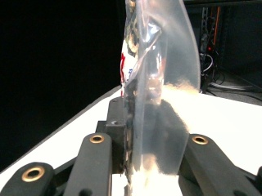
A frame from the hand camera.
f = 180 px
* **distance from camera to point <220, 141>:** 27.5 centimeters.
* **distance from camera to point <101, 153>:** 6.4 centimeters.
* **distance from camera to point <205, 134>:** 28.8 centimeters.
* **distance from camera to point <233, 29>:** 142.4 centimeters.
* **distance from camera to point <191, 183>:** 6.7 centimeters.
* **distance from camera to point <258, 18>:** 122.5 centimeters.
